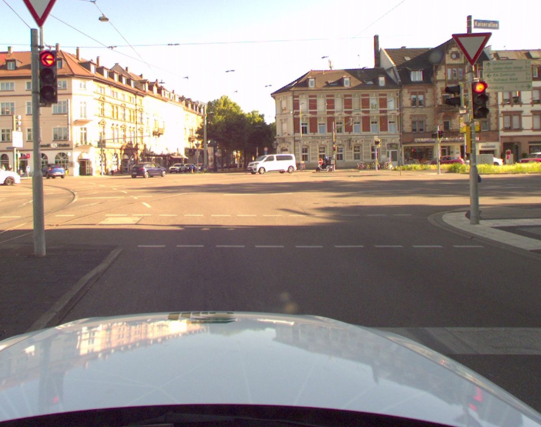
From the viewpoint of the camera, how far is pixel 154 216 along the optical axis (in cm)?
1018

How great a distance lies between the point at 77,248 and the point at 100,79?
57071 millimetres

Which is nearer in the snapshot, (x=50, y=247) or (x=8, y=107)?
(x=50, y=247)

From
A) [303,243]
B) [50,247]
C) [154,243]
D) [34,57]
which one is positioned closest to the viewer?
[34,57]

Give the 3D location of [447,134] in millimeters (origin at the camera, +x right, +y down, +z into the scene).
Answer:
(23529, -11061, 60269)

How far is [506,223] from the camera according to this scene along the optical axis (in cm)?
984

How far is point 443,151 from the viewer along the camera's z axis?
61502mm

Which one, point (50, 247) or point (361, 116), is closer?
point (50, 247)

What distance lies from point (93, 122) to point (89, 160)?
5.57 metres

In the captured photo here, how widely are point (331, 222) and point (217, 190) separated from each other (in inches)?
379

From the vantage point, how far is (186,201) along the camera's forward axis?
14233 millimetres

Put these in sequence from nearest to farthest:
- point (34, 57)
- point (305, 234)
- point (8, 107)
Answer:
point (34, 57) → point (305, 234) → point (8, 107)

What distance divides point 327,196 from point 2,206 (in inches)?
461

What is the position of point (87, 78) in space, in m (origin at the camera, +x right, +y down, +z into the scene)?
(-26.55, -19.03, 53.06)

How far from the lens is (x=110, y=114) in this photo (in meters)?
59.8

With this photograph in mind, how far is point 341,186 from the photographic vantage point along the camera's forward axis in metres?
21.0

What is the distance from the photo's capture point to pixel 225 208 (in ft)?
40.1

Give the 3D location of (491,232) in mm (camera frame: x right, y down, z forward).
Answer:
(4205, 289, 9060)

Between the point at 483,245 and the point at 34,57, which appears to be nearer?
the point at 34,57

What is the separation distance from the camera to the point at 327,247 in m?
7.32

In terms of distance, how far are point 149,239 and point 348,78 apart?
56.4m

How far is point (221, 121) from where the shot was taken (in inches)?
2614

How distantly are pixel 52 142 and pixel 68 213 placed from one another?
4988cm
